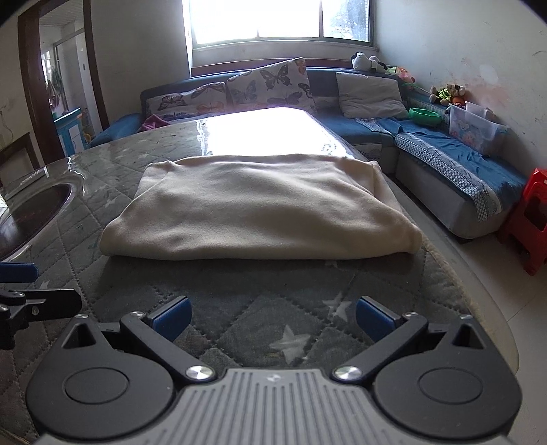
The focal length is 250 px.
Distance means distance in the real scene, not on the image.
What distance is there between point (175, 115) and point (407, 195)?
5.523 ft

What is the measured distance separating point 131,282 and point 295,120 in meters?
0.46

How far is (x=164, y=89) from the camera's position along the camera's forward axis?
1591 millimetres

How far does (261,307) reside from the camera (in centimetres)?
18.1

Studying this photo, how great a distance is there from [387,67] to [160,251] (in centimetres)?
261.4

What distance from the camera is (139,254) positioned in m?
0.21

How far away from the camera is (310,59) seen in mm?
2048

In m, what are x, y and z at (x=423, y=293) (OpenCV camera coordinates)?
(0.122, 0.046, 0.177)

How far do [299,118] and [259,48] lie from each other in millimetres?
2283

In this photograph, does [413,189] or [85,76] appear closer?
[413,189]

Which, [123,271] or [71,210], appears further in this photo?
[71,210]

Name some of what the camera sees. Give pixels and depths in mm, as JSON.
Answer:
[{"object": "blue sofa", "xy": [444, 151], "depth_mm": 1193}]

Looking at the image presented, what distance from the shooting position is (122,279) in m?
0.20

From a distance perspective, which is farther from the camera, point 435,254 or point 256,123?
point 256,123

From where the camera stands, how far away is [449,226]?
44.94 inches

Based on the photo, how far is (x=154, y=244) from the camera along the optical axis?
21.4 cm

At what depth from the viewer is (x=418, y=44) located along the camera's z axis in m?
1.60

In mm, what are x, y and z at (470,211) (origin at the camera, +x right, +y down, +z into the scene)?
(975, -130, 975)
